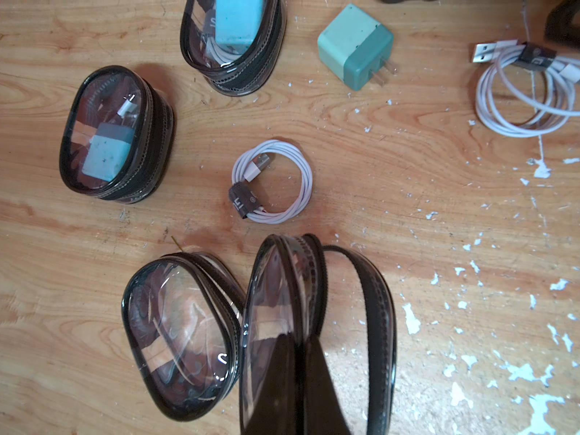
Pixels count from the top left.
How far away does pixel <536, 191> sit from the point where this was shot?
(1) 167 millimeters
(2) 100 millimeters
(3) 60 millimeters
(1) 167 millimeters
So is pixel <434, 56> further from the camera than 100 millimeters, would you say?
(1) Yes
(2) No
(1) Yes
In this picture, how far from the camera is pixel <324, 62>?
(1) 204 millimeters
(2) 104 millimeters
(1) 204 millimeters
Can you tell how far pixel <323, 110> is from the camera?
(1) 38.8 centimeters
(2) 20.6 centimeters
(2) 20.6 centimeters
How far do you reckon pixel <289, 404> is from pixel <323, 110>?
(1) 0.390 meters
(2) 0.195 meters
(2) 0.195 meters
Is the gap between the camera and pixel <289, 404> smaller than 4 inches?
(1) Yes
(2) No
(1) Yes
